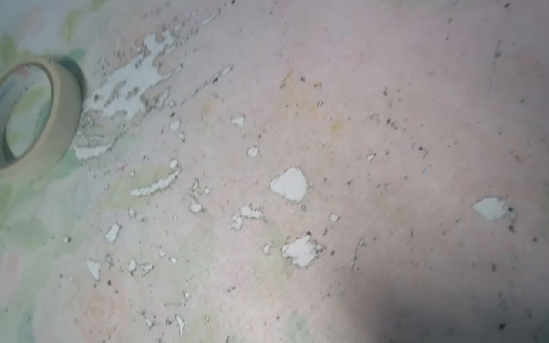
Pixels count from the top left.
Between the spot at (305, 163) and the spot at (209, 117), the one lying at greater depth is the spot at (209, 117).
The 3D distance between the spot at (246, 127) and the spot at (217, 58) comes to 5.7 cm.
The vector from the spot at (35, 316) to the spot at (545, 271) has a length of 30.1 cm.
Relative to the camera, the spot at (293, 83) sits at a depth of 18.4 cm.
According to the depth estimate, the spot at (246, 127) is 18.9 cm from the camera.
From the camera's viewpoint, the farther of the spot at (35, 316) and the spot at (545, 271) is the spot at (35, 316).
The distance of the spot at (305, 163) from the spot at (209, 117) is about 7.5 cm.
